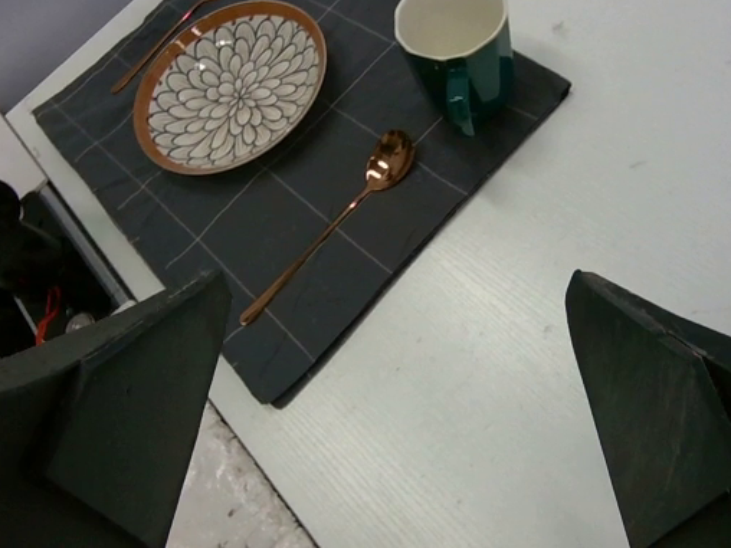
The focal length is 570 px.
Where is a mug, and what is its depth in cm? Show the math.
Location: (451, 22)
Edge pixels: (417, 76), (508, 26)
Size in pixels = √((508 - 417)² + (76 - 26)²) = 104 px
True size ≈ 7.4 cm
Depth = focal length × true size / size in pixels = 570 × 7.4 / 104 = 40.6 cm
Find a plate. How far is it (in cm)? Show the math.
Location: (233, 84)
Edge pixels: (156, 161), (305, 13)
Size in pixels = √((305 - 156)² + (161 - 13)²) = 210 px
True size ≈ 20.4 cm
Depth = focal length × true size / size in pixels = 570 × 20.4 / 210 = 55.4 cm
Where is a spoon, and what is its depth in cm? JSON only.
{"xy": [390, 160], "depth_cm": 47.3}
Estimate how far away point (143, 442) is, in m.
0.10
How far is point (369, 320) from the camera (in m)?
0.44
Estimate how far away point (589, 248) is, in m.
0.42
